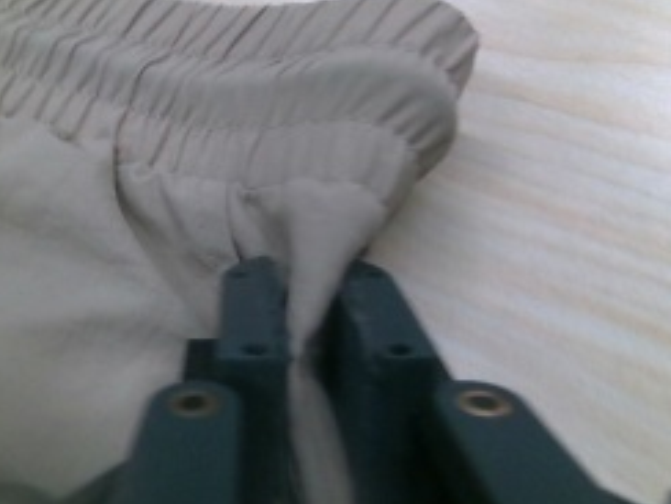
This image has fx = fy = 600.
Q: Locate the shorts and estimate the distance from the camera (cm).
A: column 306, row 265, 9.5 centimeters
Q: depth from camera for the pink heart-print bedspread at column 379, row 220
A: I can't see the pink heart-print bedspread here.
